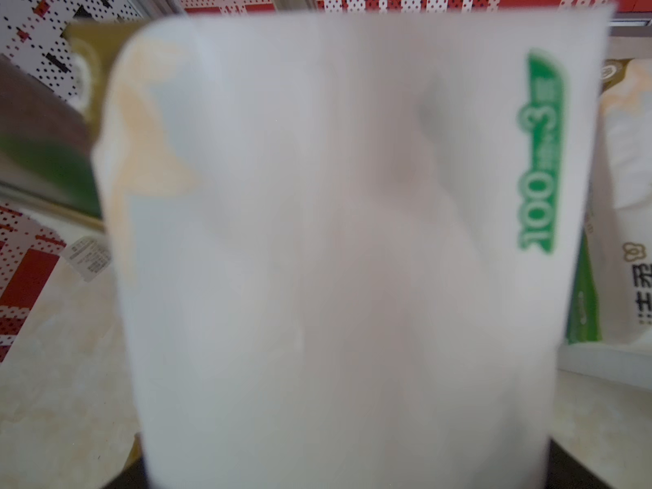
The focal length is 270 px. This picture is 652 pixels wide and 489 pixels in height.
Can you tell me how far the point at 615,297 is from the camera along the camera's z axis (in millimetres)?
103

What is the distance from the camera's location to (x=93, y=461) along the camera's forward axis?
26.6 cm

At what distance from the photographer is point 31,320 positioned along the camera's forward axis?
33.5 centimetres

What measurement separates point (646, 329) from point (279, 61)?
15.3 centimetres

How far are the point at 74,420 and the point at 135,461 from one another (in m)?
0.31

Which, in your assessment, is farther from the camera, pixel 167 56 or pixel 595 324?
pixel 595 324

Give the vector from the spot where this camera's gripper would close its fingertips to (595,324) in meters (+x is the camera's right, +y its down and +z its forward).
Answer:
(0.108, -0.017, 0.014)

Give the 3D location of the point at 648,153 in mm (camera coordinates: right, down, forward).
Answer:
(145, -38, 111)

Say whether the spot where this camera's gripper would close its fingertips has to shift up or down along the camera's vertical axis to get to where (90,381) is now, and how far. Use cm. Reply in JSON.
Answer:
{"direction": "down", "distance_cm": 7.7}

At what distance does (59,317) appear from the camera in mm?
327

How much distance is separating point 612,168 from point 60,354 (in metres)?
0.47

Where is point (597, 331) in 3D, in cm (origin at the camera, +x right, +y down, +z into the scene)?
(11.6, 3.5, 10.8)

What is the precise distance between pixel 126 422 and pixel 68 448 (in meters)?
0.06

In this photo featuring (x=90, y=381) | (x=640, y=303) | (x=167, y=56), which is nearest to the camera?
(x=167, y=56)

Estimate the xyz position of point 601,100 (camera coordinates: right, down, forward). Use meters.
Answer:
(0.142, -0.070, 0.129)

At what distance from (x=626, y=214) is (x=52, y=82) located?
56.8 cm

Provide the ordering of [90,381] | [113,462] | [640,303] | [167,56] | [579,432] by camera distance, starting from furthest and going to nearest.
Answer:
[90,381]
[113,462]
[579,432]
[640,303]
[167,56]

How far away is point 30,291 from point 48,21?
0.31m

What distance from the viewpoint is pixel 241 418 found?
55mm

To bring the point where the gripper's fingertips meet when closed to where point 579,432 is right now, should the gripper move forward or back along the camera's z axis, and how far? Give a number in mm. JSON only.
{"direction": "forward", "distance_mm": 85}

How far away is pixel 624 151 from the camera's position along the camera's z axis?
0.12 metres

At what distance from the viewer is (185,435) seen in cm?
5.7

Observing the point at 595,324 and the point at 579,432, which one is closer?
the point at 595,324

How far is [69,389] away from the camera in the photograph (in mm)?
295

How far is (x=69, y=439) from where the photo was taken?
0.28 metres

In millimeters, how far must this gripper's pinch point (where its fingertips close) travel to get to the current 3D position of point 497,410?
55

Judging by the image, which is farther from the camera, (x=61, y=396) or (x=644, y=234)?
(x=61, y=396)
